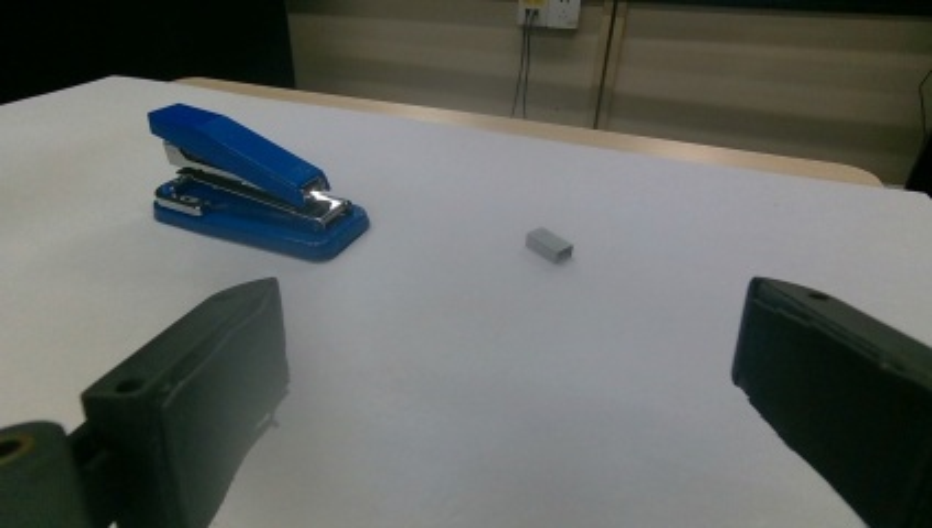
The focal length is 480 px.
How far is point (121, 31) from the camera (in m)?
0.867
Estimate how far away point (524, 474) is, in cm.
15.9
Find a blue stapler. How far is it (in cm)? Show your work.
Pixel: (247, 196)
Edge pixels: (238, 241), (267, 139)
Apparent size = √((267 − 238)² + (241 − 139)²) = 106 px
Real size ≈ 5.9 cm
Depth = focal length × real size ÷ apparent size = 480 × 5.9 ÷ 106 = 26.7 cm
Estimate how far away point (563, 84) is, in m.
1.428
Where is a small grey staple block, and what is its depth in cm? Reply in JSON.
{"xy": [541, 243], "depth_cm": 26.2}
